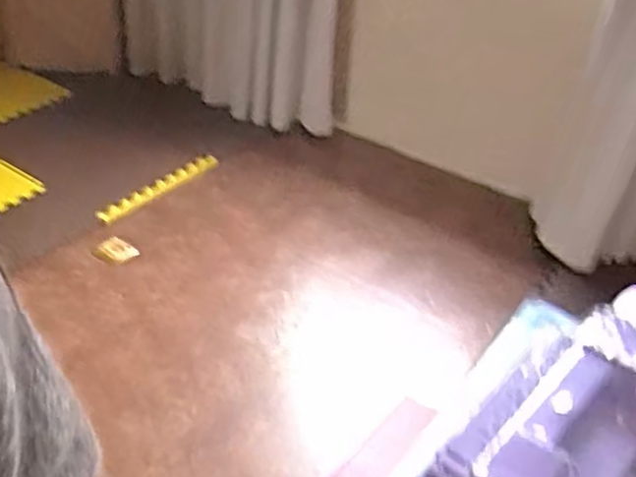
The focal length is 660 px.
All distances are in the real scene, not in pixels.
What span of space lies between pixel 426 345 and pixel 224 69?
87.8cm

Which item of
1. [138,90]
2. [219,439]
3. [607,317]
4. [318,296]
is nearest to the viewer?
[607,317]

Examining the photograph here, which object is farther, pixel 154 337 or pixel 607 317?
pixel 154 337

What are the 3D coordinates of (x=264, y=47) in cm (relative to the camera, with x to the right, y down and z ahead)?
(-13.5, -46.2, 166.6)

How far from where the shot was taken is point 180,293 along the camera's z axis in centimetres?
150.3

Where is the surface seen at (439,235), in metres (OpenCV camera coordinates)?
(0.286, -0.003, 1.622)

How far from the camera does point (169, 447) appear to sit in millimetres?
1274

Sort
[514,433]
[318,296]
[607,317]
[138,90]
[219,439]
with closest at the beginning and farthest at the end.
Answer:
[514,433], [607,317], [219,439], [318,296], [138,90]

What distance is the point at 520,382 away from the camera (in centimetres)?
67.2

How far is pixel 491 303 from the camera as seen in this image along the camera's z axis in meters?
1.534

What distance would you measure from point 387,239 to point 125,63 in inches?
33.78

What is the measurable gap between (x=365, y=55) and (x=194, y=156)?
19.47 inches

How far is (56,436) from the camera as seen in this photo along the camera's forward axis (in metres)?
0.282

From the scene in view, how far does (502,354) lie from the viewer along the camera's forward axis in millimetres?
787

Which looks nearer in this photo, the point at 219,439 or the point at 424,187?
the point at 219,439

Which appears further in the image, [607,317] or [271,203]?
[271,203]

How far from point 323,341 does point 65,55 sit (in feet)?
3.542

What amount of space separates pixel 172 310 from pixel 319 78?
669mm

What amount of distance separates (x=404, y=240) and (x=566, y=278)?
0.368 m

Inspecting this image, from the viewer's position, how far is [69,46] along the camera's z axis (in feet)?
5.968

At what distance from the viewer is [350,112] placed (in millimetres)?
1728

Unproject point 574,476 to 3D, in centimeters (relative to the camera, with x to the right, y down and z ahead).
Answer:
(21.8, 20.4, 56.8)

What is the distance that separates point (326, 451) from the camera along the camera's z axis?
1.357 meters
